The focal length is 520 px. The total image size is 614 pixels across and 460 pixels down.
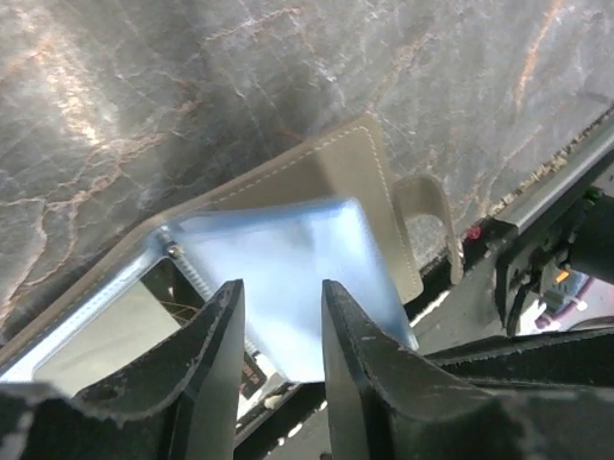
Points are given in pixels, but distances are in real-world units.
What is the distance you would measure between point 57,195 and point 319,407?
0.181 m

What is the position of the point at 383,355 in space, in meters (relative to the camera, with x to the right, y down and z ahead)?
(0.013, 0.022, 0.091)

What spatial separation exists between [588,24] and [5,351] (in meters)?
0.356

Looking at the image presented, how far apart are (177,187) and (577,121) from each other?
30.9 cm

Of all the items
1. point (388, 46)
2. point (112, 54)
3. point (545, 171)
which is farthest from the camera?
point (545, 171)

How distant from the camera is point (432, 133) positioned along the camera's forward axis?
25.3cm

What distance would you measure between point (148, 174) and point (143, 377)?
0.094 metres

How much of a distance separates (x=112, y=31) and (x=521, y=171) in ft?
0.897

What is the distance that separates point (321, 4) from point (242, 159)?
0.062m

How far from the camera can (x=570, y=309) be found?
0.468 metres

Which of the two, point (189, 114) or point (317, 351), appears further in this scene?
point (317, 351)

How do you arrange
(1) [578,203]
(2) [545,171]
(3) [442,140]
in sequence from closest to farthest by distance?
(3) [442,140]
(2) [545,171]
(1) [578,203]

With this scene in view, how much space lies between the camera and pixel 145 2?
5.57 inches

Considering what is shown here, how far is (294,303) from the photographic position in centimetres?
16.8

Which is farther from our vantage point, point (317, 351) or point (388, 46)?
point (388, 46)

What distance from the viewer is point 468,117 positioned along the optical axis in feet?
0.886

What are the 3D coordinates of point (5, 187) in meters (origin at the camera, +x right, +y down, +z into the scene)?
(-0.080, -0.011, 0.134)

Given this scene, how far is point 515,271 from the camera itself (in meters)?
0.363

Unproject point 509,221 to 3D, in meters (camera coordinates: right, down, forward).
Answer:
(0.135, -0.006, 0.348)

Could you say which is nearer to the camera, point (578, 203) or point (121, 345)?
point (121, 345)

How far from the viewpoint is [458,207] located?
0.968 feet

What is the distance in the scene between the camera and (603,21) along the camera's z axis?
338 millimetres

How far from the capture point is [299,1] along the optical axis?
0.176 meters
